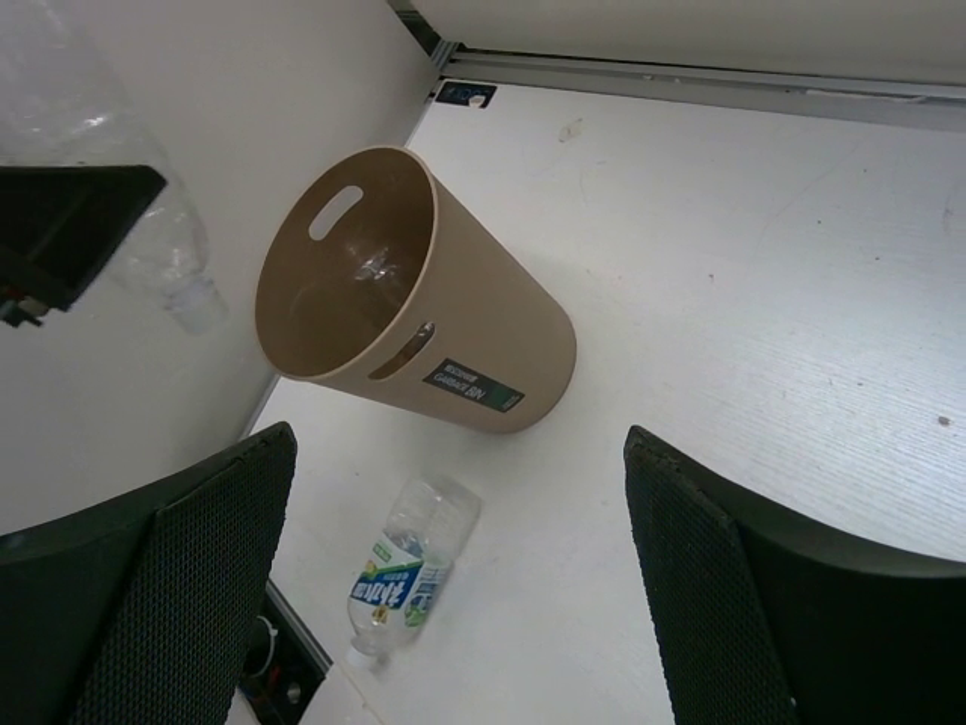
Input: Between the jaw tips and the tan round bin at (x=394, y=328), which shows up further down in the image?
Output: the jaw tips
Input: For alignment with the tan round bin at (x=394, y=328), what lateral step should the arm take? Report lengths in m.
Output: left: 0.052 m
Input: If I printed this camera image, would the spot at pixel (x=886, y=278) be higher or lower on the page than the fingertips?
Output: higher
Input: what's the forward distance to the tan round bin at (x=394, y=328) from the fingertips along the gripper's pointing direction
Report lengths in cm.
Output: approx. 18.3 cm
